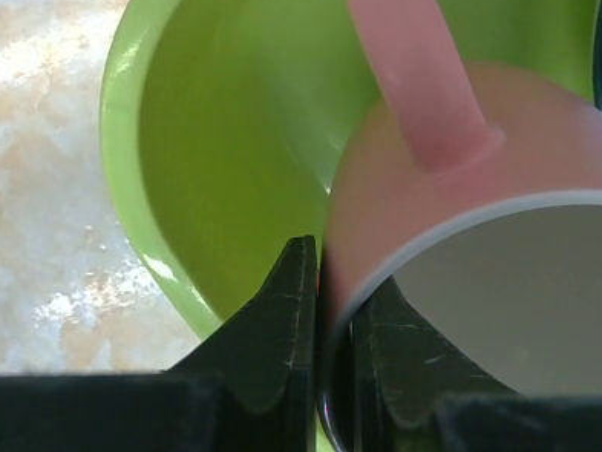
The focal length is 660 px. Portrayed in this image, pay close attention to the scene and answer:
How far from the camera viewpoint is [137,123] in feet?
0.457

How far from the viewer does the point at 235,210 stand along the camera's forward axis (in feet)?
0.619

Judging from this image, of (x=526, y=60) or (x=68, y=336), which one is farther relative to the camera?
(x=68, y=336)

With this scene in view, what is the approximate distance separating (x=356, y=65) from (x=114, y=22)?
0.078 metres

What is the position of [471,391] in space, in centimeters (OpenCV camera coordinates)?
(1.9, 1.9, 7.5)

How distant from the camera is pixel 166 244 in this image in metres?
0.153

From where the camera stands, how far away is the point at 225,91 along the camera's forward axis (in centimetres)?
20.5

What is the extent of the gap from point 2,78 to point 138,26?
0.104 meters

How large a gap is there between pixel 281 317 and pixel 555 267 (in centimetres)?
10.1

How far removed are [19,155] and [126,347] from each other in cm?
8.5

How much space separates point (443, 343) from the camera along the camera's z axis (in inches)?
3.58

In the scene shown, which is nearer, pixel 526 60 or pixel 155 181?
pixel 155 181

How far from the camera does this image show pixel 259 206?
0.204 m

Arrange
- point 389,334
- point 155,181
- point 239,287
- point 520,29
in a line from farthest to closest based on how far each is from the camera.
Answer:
1. point 520,29
2. point 239,287
3. point 155,181
4. point 389,334

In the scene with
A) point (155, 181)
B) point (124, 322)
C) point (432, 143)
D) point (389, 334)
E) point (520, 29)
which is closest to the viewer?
point (389, 334)

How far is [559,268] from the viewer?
172 mm

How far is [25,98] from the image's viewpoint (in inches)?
8.50

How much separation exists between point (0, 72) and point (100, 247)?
6.9cm

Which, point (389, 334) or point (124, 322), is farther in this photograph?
point (124, 322)

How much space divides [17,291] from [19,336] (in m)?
0.020

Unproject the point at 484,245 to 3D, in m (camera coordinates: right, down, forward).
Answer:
(0.051, 0.005, 0.183)

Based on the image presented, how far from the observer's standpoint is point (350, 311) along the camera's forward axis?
11.6cm

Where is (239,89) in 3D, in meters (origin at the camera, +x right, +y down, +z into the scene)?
(-0.019, -0.044, 0.210)
